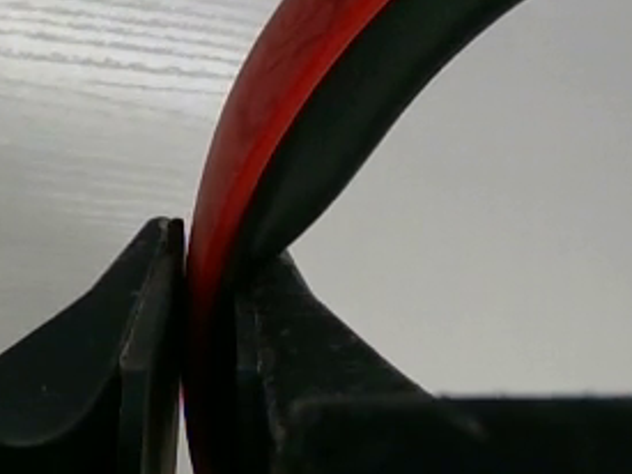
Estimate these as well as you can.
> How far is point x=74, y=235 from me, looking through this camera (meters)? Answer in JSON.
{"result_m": 0.320}
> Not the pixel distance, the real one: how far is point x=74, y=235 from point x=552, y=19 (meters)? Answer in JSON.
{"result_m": 0.263}
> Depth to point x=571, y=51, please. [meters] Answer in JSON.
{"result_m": 0.453}
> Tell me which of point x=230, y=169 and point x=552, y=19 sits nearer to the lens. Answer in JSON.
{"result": "point x=230, y=169"}
